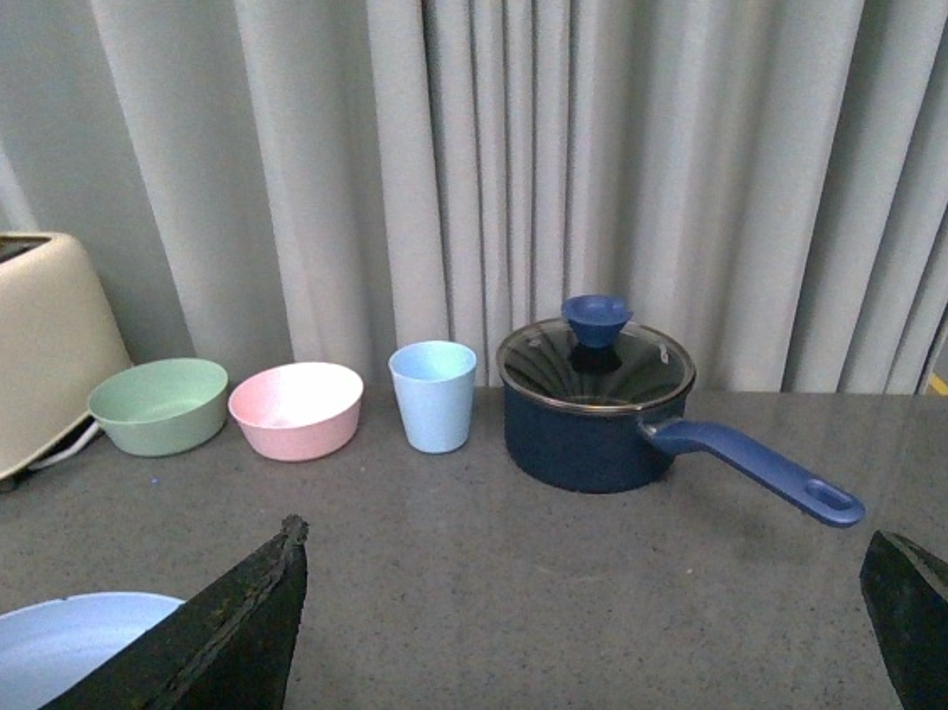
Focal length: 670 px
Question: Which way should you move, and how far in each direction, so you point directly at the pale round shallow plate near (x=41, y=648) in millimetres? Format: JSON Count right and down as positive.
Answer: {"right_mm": -287, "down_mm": 247}

